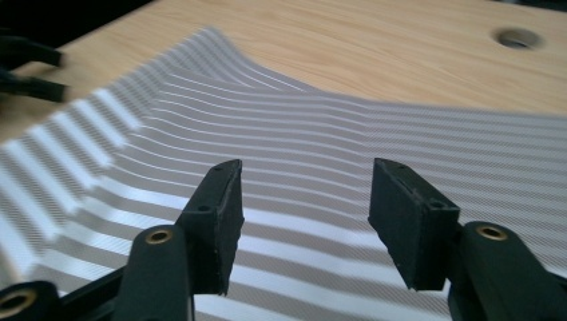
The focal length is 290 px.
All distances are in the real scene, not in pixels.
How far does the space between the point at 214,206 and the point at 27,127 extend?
0.392 metres

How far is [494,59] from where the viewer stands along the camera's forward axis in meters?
0.324

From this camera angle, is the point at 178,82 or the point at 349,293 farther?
the point at 178,82

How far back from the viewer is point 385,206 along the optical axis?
0.091 meters

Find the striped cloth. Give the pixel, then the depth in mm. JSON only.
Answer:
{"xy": [301, 126], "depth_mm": 289}

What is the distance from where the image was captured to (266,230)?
0.224 m

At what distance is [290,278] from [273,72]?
23.9cm

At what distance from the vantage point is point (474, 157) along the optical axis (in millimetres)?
246

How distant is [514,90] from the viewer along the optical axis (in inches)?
11.45

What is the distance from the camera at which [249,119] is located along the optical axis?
0.302m

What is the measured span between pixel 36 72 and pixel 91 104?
209mm

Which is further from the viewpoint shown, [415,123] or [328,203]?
[415,123]

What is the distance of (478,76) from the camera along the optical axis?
1.014 feet

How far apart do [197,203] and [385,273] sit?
16.7cm

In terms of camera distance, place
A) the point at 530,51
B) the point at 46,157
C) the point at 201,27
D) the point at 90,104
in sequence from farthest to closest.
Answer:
the point at 201,27 → the point at 530,51 → the point at 90,104 → the point at 46,157

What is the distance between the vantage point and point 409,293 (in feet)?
0.615

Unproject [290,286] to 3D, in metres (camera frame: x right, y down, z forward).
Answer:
(0.005, 0.086, 0.198)

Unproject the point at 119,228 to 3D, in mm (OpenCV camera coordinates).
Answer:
(-134, 56, 237)
